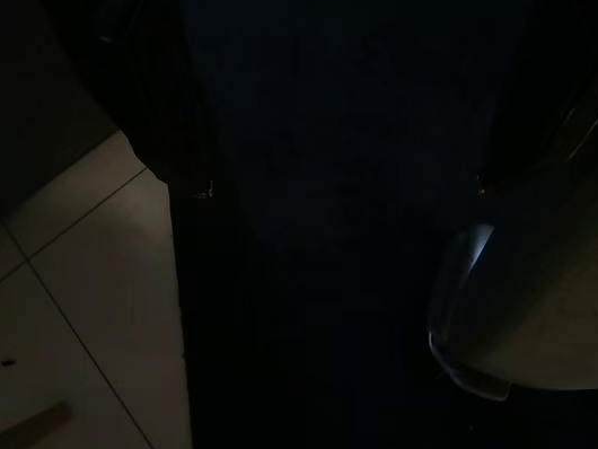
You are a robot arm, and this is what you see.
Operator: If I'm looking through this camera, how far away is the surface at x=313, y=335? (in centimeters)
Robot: 61.7 cm
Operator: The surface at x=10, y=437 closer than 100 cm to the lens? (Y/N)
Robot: Y
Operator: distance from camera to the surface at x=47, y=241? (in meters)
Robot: 0.750 m
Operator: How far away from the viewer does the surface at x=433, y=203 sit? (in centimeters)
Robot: 67.1 cm
